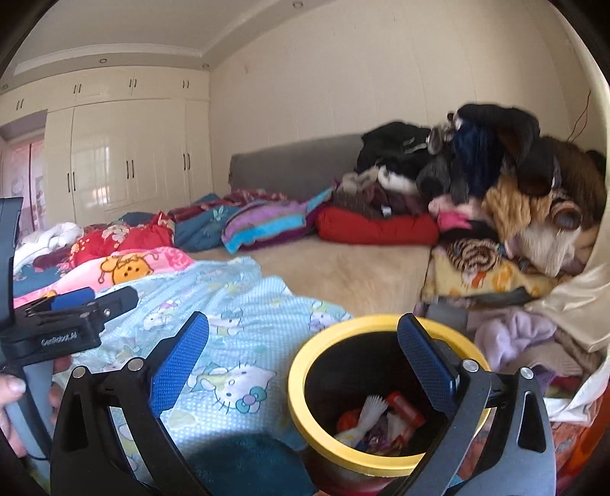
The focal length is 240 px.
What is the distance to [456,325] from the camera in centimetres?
67.3

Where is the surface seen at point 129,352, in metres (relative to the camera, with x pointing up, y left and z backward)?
(-0.183, 0.311, -0.303)

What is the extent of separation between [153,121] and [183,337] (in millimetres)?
3261

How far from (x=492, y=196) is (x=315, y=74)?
188.4 cm

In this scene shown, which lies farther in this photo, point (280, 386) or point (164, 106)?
point (164, 106)

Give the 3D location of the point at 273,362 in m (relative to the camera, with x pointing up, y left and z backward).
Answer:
(-0.170, 0.046, -0.326)

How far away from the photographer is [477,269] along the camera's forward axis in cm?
64.8

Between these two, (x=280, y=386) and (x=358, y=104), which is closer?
(x=280, y=386)

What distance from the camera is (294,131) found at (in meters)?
2.03

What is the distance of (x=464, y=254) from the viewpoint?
0.67m

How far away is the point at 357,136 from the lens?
1563mm

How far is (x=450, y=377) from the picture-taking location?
66 mm

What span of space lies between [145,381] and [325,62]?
2337mm

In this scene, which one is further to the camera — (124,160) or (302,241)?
(124,160)

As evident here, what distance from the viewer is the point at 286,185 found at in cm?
190.0

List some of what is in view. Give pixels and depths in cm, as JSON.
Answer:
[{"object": "black bin", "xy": [305, 401], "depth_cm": 22.5}, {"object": "collected trash", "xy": [378, 420], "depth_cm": 34.4}]

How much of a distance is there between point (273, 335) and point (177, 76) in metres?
3.56

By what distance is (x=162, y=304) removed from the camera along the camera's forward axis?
18.84 inches
